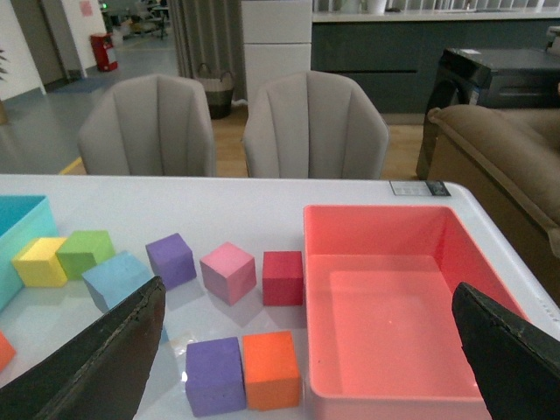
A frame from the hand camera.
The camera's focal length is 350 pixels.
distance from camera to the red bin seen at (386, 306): 53.7 centimeters.
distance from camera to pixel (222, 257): 54.7 centimeters.
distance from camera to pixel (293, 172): 117.0 centimeters.
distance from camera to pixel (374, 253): 63.2 centimeters.
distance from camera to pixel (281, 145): 112.6 centimeters.
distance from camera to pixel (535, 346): 7.3 centimeters.
